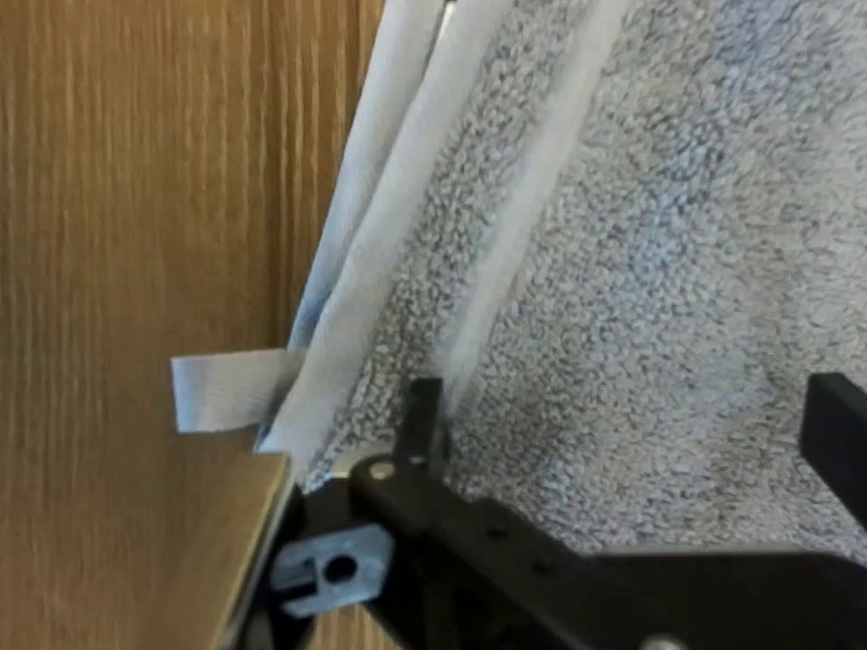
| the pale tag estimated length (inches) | 1.1 |
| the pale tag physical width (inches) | 0.7 |
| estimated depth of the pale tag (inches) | 6.4 |
